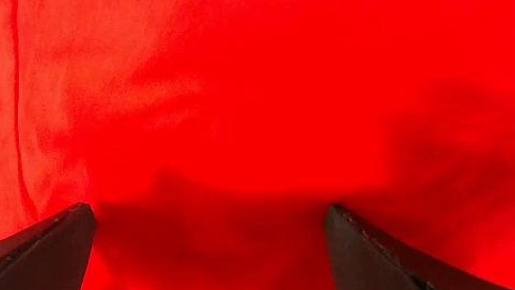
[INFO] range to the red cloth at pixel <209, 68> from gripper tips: 4.9 cm
